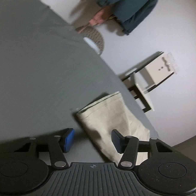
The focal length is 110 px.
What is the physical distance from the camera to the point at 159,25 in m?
1.04

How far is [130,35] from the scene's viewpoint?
119.8cm

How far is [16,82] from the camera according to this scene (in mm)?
116

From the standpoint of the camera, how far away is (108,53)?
4.515 feet

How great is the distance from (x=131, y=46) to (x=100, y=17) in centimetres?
55.2

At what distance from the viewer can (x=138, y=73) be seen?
140.1 centimetres

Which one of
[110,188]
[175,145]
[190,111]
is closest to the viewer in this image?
[110,188]

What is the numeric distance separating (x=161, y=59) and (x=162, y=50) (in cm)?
13.3

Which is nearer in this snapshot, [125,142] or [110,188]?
[110,188]

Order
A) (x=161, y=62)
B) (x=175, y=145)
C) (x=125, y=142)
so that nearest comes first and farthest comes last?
(x=125, y=142) → (x=161, y=62) → (x=175, y=145)

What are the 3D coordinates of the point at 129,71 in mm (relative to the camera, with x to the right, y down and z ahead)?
(420, -357, 1442)

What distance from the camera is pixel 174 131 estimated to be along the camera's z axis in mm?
1808

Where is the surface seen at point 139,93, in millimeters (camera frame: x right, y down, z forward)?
(407, -46, 1071)

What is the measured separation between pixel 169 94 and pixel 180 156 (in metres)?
1.75

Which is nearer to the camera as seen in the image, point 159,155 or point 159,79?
point 159,155

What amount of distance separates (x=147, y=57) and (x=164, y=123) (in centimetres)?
121.7

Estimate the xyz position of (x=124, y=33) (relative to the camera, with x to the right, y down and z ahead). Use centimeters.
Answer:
(32.8, -78.9, 119.5)

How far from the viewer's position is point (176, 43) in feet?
3.60

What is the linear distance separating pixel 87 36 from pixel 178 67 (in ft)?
4.20

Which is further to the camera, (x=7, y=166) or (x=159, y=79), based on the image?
(x=159, y=79)

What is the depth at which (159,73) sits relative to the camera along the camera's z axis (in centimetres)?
131.0

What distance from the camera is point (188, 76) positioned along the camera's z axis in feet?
4.19

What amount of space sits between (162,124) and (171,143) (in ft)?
2.35
